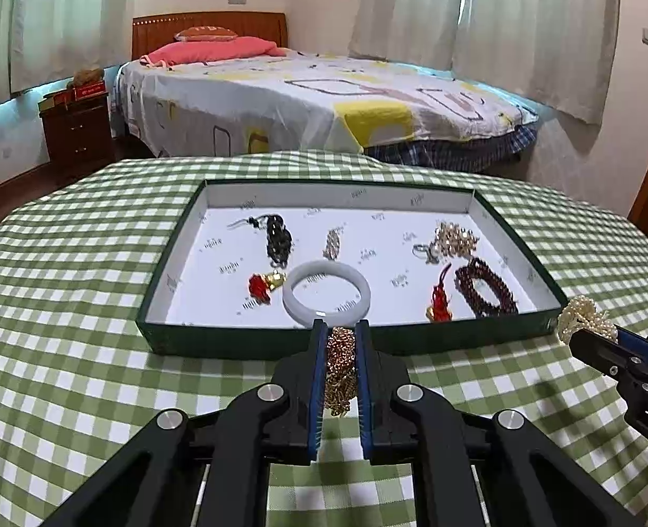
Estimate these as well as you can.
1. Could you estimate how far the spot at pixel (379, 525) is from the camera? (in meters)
0.128m
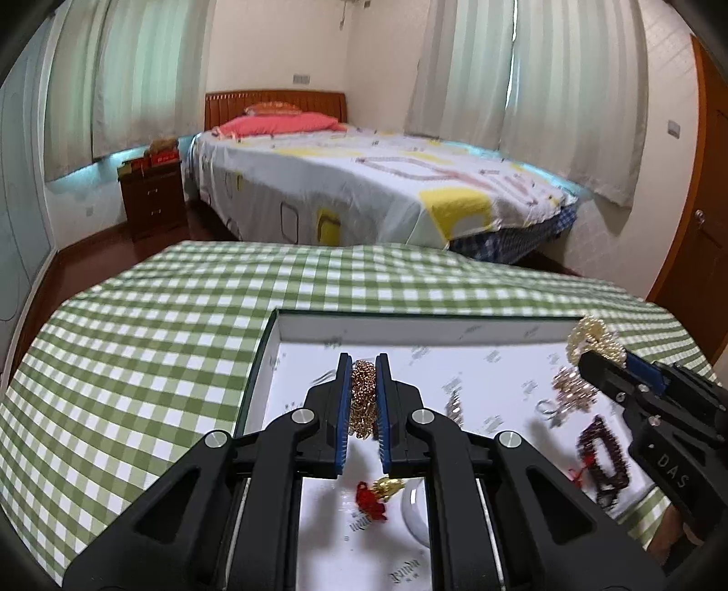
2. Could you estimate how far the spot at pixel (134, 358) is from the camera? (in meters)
0.194m
